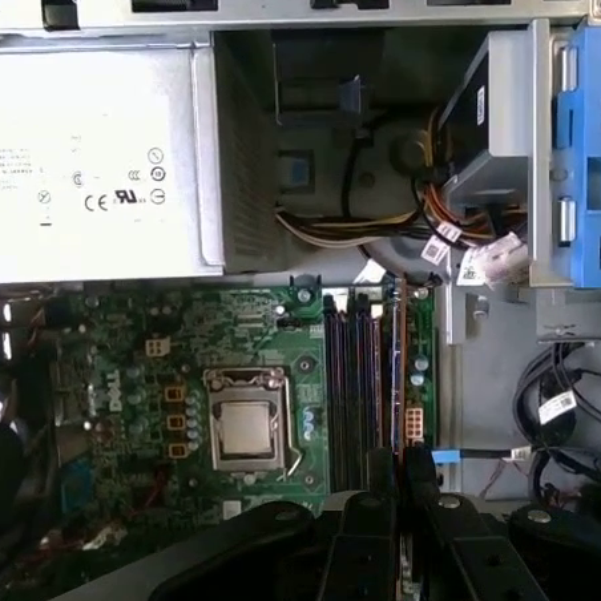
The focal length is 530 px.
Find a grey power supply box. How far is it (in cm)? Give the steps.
Position in the image: (101, 158)
Endpoints: (101, 39), (108, 278)
Span in pixels = sqrt((108 - 101)**2 + (278 - 39)**2) = 239 px
Physical span ~ 7.9 cm
Distance = focal length * physical span / span in pixels = 530 * 7.9 / 239 = 17.5 cm
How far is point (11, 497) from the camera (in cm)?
24.8
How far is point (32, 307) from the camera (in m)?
0.291
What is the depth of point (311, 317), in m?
0.328
